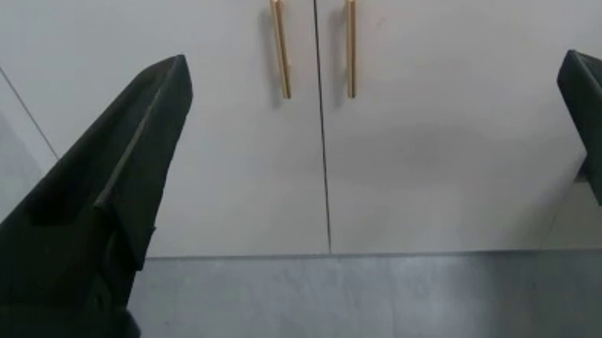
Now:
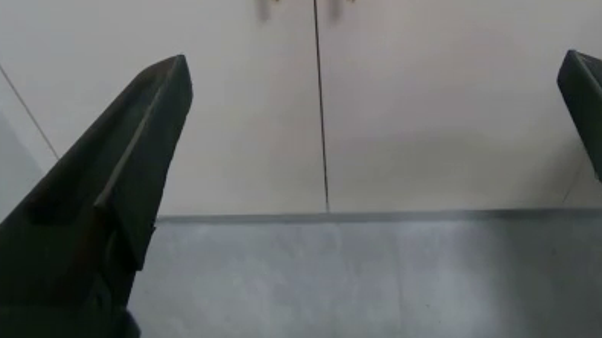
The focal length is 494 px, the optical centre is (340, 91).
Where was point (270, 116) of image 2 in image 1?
[280, 178]
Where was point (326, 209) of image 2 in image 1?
[328, 250]
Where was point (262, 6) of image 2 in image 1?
[275, 97]
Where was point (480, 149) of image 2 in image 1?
[466, 203]
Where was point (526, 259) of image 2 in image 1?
[510, 292]
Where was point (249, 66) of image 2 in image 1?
[262, 140]
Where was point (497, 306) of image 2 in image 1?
[483, 337]
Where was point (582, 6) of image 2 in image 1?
[551, 95]
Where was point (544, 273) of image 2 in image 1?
[526, 306]
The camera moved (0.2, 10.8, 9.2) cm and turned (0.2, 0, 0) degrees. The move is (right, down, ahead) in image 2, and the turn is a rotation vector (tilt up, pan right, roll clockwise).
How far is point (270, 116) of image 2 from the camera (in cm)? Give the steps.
Match in image 1: (280, 178)
Lens distortion: small
Corrected for the turn = (280, 178) rotated by (-0.2, 0, 0) degrees = (280, 180)
Shift in y = 180 - 116 = 64 px
Pixels from centre = 180 - 91 = 89 px
Depth = (focal length * move down - pixels from centre * move ahead) / shift = (494 * 10.8 - 89 * 9.2) / 64 = (5335.2 - 818.8) / 64 = 4516.4 / 64 = 70.6 cm
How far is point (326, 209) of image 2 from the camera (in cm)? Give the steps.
Match in image 1: (328, 250)
Lens distortion: small
Corrected for the turn = (328, 250) rotated by (-0.2, 0, 0) degrees = (328, 252)
Shift in y = 252 - 209 = 43 px
Pixels from centre = 252 - 91 = 161 px
Depth = (focal length * move down - pixels from centre * move ahead) / shift = (494 * 10.8 - 161 * 9.2) / 43 = (5335.2 - 1481.2) / 43 = 3854 / 43 = 89.6 cm
